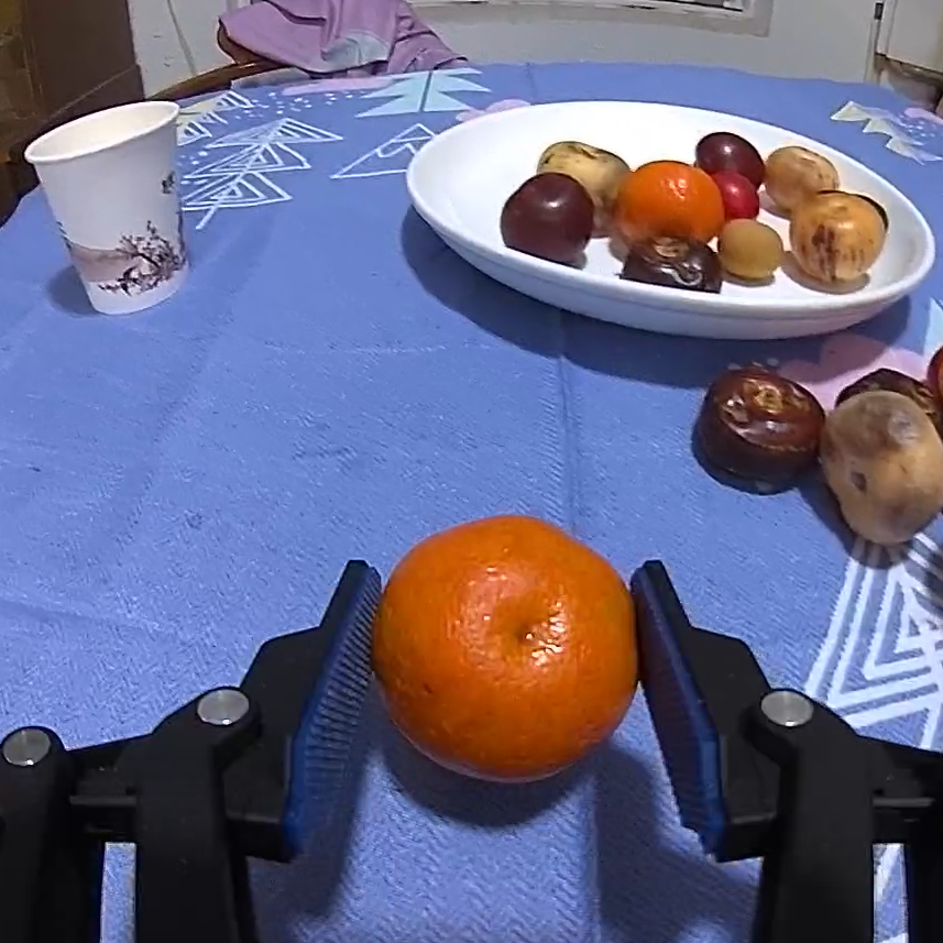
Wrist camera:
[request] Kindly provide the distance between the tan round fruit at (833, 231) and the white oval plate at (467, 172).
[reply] about 18.7cm
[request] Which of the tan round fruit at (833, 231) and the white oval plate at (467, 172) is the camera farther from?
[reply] the white oval plate
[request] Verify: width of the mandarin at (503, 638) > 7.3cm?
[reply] no
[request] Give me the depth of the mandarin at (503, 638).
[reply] about 9.8cm
